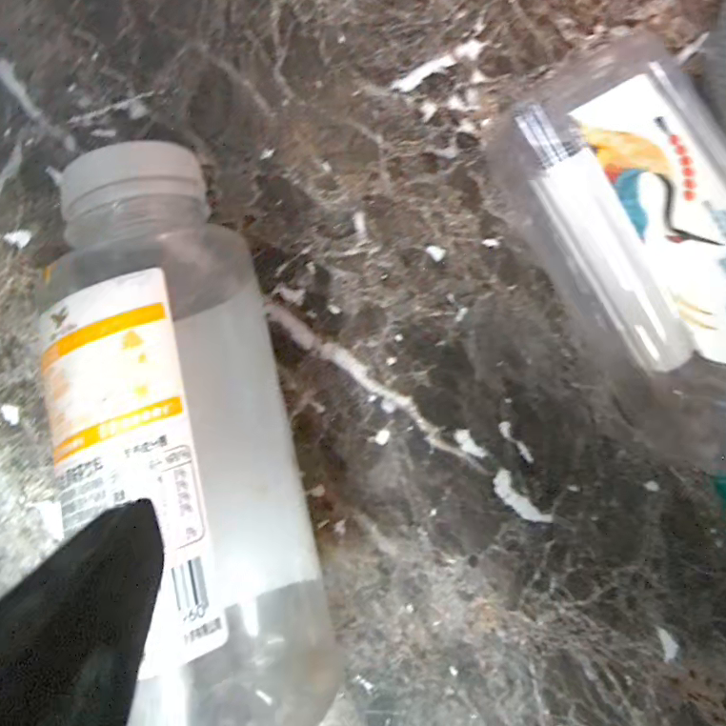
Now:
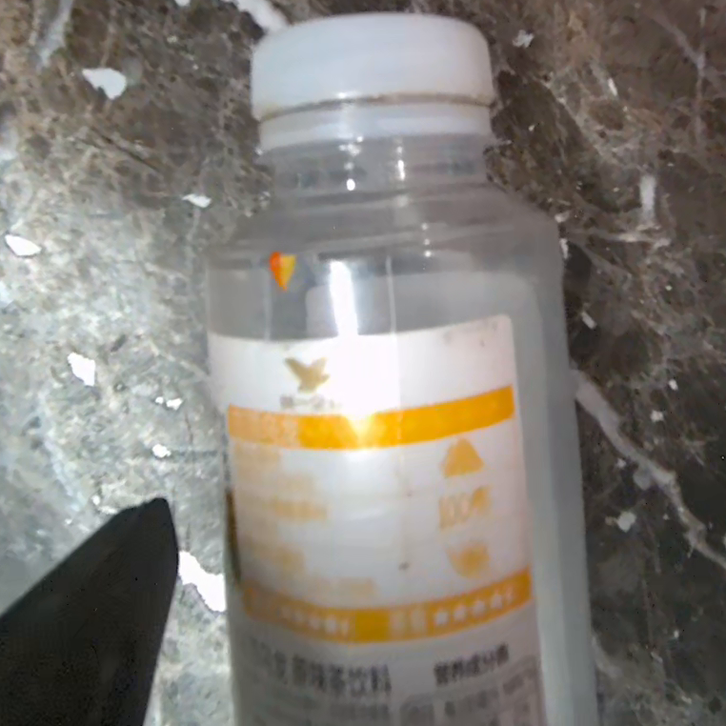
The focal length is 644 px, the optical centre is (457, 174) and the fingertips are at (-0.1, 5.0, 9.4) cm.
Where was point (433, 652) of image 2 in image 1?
[122, 443]
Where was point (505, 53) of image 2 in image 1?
[256, 164]
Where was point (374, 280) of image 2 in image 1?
[100, 260]
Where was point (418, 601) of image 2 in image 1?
[112, 417]
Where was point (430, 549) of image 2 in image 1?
[117, 389]
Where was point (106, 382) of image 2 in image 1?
[25, 419]
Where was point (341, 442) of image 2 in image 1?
[75, 345]
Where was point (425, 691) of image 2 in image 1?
[119, 464]
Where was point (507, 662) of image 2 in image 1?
[167, 445]
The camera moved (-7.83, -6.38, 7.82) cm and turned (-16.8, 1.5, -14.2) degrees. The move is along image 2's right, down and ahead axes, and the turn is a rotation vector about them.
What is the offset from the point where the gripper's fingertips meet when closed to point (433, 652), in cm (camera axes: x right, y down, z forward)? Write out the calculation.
Match in image 1: (122, 443)
Lens distortion: small
Corrected for the turn = (122, 443) rotated by (16.8, -1.5, 14.2) degrees = (89, 158)
Disparity in y = 158 - 652 = -494 px
Pixels from centre = 158 - 174 = -16 px
Depth = (focal length × move down - pixels from centre × move ahead) / disparity = (644 × (-6.38) - (-16) × 7.82) / (-494) = (-4108.72 - (-125.12)) / (-494) = -3983.6 / (-494) = 8.1 cm
Right of the camera ≈ -0.3 cm
Down from the camera ≈ 5.6 cm
From the fingertips = (right, down, depth) - fingertips = (-0.3, 5.6, 8.1) - (-0.1, 5.0, 9.4) = (-0.2, 0.6, -1.3) cm
Between the fingers? yes
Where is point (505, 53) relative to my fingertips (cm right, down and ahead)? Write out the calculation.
Match in image 1: (256, 164)
Lens distortion: small
Corrected for the turn = (256, 164) rotated by (16.8, -1.5, 14.2) degrees = (258, -87)
Disparity in x = 258 - 505 = -247 px
Pixels from centre = 258 - 457 = -199 px
Depth = (focal length × move right - pixels from centre × move ahead) / disparity = (644 × (-7.83) - (-199) × 7.82) / (-247) = (-5042.52 - (-1556.18)) / (-247) = -3486.34 / (-247) = 14.1 cm
Right of the camera ≈ 1.1 cm
Down from the camera ≈ -2.5 cm
From the fingertips = (right, down, depth) - fingertips = (1.1, -2.5, 14.1) - (-0.1, 5.0, 9.4) = (1.2, -7.5, 4.7) cm
Between the fingers? no
